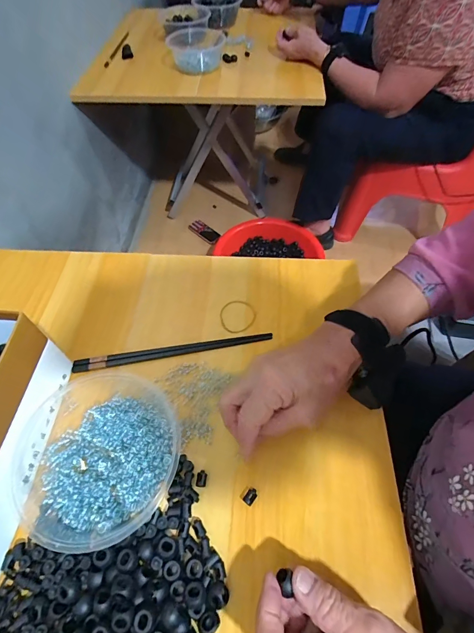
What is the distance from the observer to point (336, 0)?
1.056 m

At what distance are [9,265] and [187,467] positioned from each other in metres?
0.391

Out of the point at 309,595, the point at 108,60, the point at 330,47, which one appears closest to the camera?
the point at 309,595

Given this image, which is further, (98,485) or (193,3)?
(193,3)

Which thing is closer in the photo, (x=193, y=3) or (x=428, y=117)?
(x=428, y=117)

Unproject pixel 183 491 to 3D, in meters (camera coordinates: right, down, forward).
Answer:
(-0.050, 0.165, 0.315)

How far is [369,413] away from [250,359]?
0.141 meters

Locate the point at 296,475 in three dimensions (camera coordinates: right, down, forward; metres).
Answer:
(0.058, 0.153, 0.321)

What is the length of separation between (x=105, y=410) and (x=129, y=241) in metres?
0.999

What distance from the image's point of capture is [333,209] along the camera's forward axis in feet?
3.673

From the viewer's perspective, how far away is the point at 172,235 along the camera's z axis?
1287mm

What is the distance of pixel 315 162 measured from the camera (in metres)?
1.009

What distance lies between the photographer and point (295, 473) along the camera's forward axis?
12.67 inches

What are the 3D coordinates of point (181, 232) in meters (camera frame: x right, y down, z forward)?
(-0.213, -0.321, 1.270)

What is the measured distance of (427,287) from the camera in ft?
1.061

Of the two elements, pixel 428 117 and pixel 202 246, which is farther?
pixel 202 246

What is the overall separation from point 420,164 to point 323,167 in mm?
267

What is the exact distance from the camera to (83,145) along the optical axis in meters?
0.862

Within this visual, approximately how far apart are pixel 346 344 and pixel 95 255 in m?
0.384

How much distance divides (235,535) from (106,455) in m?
0.141

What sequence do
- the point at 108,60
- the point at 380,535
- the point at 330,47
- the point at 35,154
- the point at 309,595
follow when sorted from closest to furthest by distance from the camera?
the point at 309,595, the point at 380,535, the point at 35,154, the point at 330,47, the point at 108,60

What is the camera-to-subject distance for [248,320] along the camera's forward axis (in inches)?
16.87

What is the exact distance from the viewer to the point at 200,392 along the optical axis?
1.226 ft
